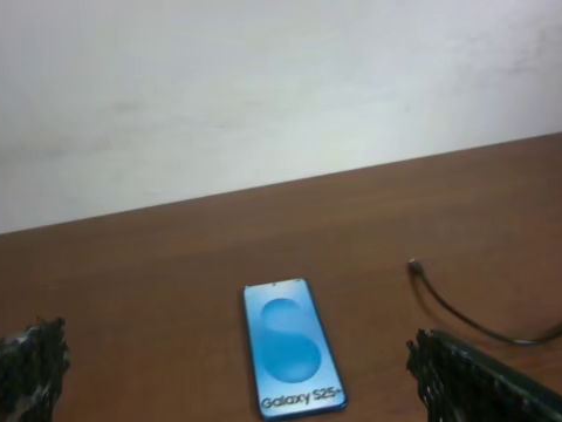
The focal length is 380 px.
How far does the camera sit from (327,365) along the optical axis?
0.353 meters

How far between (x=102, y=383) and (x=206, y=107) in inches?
15.72

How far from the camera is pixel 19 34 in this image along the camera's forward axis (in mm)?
464

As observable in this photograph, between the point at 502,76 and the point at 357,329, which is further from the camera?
the point at 502,76

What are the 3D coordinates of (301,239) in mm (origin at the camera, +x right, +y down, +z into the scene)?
(27, 40, 530)

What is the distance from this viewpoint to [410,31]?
59.9cm

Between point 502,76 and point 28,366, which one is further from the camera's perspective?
point 502,76

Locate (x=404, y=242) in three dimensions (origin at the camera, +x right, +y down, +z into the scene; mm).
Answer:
(160, 41, 514)

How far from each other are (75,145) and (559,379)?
24.96 inches

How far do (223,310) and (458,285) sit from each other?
0.266m

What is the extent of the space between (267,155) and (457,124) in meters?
0.349

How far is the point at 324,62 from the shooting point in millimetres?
588

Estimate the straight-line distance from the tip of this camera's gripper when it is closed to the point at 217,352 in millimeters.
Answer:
308

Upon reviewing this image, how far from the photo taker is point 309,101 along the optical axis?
613 mm

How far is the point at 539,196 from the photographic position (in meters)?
0.591

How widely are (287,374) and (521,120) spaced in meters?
0.667

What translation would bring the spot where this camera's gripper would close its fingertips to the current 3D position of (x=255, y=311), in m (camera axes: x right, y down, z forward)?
(-0.018, 0.074, 0.316)

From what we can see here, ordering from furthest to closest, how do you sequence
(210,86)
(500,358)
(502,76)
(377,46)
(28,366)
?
(502,76)
(377,46)
(210,86)
(500,358)
(28,366)

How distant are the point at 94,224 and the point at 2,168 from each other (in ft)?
0.513

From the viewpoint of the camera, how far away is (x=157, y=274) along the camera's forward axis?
1.575 feet

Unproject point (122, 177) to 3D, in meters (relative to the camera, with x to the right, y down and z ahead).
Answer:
(-0.256, -0.054, 0.593)

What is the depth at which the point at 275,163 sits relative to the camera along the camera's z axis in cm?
65.3

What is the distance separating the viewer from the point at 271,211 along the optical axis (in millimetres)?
595

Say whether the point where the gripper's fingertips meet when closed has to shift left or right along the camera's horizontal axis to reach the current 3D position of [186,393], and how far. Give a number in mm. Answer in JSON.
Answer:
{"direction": "left", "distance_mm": 77}

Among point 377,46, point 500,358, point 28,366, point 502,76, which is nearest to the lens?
point 28,366

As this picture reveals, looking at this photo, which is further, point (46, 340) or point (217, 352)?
point (217, 352)

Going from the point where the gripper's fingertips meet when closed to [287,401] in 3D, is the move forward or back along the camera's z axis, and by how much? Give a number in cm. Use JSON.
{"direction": "forward", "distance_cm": 23.1}
